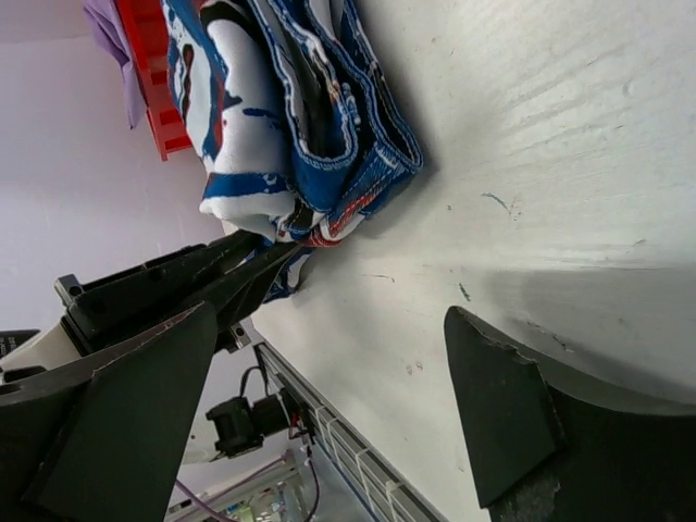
1. Please determine how far apart the spot at (179, 195) and the spot at (399, 76) are.
a) 0.394 metres
b) 0.588 metres
c) 0.878 metres
c) 0.878 metres
2. How far does the spot at (651, 57) sit from the spot at (439, 215)?
a) 0.415 metres
b) 0.091 metres
c) 0.043 metres
d) 0.194 metres
b) 0.091 metres
3. Which has the larger distance to the camera, the spot at (651, 57) or the spot at (331, 413)?
a) the spot at (331, 413)
b) the spot at (651, 57)
a) the spot at (331, 413)
4. in the picture how much farther away the spot at (249, 359) is than the spot at (135, 343)
a) 0.908 metres
b) 1.930 metres
a) 0.908 metres
